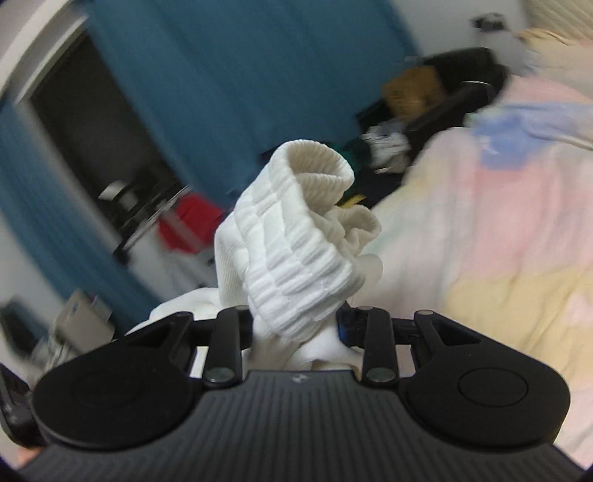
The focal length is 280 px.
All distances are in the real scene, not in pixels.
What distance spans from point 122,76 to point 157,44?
0.971ft

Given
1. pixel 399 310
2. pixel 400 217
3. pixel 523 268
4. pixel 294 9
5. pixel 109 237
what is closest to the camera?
pixel 523 268

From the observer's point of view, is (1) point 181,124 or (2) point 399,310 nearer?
(2) point 399,310

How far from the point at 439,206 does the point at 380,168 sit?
733 millimetres

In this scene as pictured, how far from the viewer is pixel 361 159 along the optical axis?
49.08 inches

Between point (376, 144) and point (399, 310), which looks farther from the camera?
point (376, 144)

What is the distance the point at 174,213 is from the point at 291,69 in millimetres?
1108

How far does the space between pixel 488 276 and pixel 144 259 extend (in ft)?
6.845

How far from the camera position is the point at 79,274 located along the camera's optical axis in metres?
1.630

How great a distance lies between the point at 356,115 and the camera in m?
1.675

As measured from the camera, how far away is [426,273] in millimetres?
443

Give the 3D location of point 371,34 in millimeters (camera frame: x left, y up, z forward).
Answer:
(-457, 1342, 1452)

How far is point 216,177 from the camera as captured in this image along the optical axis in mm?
1655

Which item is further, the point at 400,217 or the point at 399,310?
the point at 400,217

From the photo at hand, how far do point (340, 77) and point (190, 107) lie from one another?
958mm

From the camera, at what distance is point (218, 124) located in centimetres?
154.8

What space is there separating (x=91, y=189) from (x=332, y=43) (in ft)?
6.620

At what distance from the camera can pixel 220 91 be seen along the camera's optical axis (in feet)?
4.847

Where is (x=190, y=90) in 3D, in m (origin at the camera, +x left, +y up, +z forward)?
(0.683, 0.884, 1.428)

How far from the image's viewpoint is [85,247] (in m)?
1.574

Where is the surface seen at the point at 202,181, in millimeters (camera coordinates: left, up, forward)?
(625, 341, 1637)

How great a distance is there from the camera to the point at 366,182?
119.2 cm

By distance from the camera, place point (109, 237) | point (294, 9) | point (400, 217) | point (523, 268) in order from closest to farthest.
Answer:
point (523, 268)
point (400, 217)
point (294, 9)
point (109, 237)
